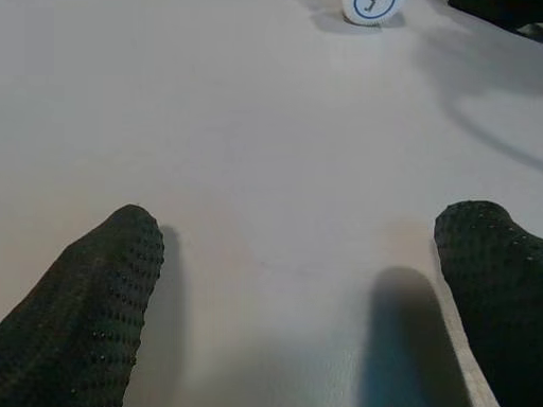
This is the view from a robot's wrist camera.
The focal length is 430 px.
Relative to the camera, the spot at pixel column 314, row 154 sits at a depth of 5 in.
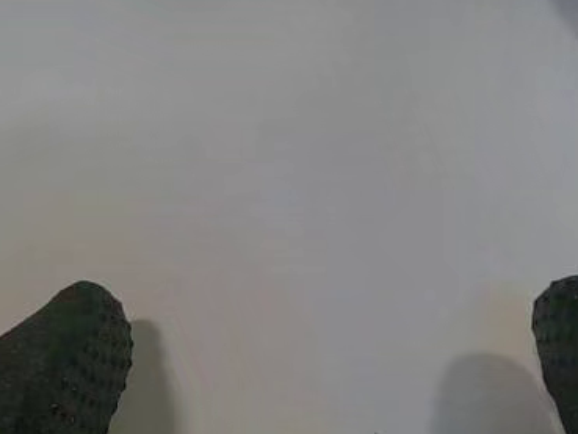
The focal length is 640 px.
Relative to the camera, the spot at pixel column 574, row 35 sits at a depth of 8 in.
